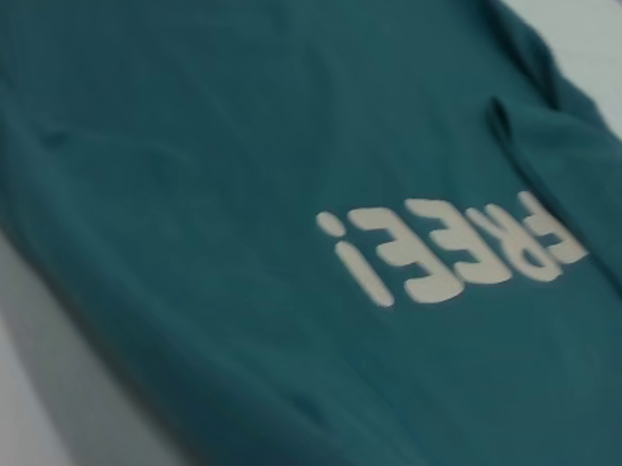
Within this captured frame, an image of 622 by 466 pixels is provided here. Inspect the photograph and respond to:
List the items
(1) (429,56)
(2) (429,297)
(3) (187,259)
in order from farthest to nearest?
(1) (429,56)
(2) (429,297)
(3) (187,259)

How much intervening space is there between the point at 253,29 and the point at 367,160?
4.10 inches

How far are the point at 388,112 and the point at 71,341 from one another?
0.833 ft

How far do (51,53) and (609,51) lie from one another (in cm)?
54.9

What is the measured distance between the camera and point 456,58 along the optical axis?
586 millimetres

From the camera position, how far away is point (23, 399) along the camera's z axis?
0.245m

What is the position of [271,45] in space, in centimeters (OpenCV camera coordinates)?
(-2.0, -9.7, 47.0)

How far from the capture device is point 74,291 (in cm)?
27.4

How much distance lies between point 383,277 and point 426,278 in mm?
24

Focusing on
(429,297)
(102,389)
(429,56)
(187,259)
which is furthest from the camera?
(429,56)

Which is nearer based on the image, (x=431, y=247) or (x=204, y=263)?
(x=204, y=263)

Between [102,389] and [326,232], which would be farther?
[326,232]

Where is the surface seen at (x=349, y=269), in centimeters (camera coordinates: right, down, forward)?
(1.5, 1.4, 35.5)

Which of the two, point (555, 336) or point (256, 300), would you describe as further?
point (555, 336)

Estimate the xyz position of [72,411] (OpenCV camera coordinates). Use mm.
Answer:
(-66, 49, 250)

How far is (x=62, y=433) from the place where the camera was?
243 mm

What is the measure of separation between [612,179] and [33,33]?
34.3 cm

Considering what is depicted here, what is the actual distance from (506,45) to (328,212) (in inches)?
12.49

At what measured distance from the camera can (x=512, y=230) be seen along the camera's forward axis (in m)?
0.443

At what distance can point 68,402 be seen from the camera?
0.824ft

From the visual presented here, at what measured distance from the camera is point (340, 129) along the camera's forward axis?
43.7 cm

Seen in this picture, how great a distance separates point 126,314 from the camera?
26.7cm

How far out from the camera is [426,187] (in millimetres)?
435
